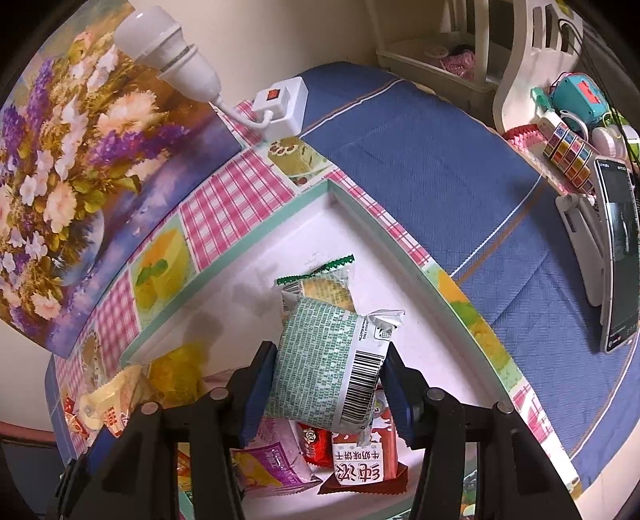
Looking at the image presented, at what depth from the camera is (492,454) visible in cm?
4.9

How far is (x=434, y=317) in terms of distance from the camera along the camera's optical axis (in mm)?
157

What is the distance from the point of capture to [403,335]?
0.533ft

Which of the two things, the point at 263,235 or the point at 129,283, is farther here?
the point at 129,283

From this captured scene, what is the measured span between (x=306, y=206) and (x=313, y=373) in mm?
138

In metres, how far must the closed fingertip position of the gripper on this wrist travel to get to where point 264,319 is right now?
0.08

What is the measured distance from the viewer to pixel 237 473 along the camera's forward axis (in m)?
0.12

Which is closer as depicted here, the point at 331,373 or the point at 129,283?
the point at 331,373

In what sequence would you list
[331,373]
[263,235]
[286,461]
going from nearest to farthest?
[331,373] < [286,461] < [263,235]

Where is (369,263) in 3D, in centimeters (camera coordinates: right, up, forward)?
(3.4, 1.4, 18.4)

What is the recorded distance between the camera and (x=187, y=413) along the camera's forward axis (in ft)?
0.23

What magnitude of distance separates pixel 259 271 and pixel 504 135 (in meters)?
0.31

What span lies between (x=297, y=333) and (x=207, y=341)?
13.1 centimetres

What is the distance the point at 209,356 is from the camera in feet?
0.65

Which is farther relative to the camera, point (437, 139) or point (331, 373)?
point (437, 139)

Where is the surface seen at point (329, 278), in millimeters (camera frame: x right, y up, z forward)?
(4, 2, 169)

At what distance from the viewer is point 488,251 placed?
16.3 centimetres

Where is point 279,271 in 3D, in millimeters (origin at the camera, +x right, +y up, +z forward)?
(-37, 9, 203)

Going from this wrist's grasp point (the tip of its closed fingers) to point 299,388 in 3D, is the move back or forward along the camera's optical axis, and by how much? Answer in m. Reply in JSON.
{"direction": "back", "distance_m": 0.024}

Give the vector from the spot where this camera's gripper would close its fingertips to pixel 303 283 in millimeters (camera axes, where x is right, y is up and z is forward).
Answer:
(-16, 35, 42)

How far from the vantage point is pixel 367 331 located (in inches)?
4.35

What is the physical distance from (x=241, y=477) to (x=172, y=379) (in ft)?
0.31

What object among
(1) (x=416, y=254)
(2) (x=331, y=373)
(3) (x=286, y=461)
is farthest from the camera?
(1) (x=416, y=254)

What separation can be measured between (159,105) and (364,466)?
38.9 centimetres

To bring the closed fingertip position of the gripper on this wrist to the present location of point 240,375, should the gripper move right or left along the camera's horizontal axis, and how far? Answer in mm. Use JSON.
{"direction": "left", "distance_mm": 35}

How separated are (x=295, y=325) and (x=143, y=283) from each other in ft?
0.86

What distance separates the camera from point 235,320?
201mm
